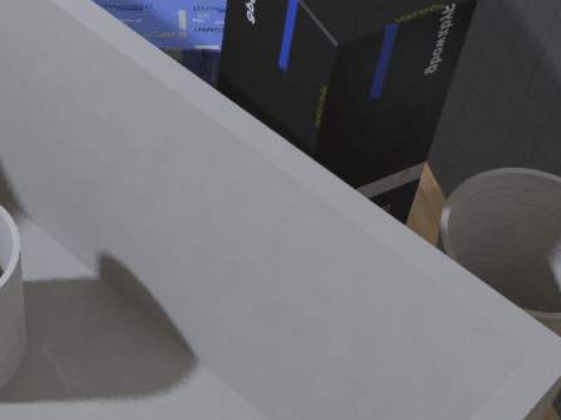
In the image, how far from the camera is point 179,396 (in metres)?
0.586

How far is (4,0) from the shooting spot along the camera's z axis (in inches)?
20.85

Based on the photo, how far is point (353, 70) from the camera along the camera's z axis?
0.469 m

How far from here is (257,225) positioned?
1.621 ft

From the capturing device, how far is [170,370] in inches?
23.39

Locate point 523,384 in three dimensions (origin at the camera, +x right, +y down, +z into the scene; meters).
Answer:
(0.081, 0.058, 0.415)

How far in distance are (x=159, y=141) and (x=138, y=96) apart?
2.2 cm

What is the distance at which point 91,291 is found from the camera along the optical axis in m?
0.616

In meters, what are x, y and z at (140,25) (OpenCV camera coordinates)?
(-0.073, -0.096, 0.637)

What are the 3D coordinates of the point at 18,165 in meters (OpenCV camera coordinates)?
(-0.132, -0.022, 0.613)

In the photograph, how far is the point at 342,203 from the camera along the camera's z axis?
454 mm

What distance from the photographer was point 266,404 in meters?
0.576

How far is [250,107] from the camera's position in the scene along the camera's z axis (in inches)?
21.14
